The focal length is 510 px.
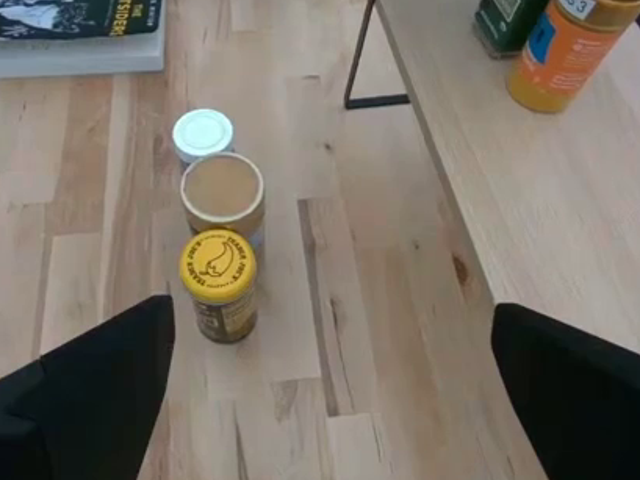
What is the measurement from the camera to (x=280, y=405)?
391mm

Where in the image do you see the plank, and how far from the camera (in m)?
(568, 216), 0.316 m

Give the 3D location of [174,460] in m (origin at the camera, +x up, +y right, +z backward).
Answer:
(-0.162, -0.107, -0.365)

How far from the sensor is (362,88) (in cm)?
54.8

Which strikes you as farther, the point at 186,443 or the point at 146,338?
the point at 186,443

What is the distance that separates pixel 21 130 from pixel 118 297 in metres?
0.22

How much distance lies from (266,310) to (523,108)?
24.7 centimetres

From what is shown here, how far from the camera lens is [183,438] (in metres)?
0.37

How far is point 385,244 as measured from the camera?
0.46 meters

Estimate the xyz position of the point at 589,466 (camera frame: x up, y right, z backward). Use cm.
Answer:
(-3.5, 4.2, -8.1)

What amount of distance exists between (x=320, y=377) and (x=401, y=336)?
0.250 feet

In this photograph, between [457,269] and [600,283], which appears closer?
[600,283]

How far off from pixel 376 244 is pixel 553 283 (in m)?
0.19

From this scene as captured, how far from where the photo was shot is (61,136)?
1.601 feet

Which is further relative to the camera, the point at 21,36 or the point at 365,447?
the point at 21,36

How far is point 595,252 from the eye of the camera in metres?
0.31

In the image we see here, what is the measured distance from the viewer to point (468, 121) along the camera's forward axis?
0.34m

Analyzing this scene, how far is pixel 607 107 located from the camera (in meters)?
0.36
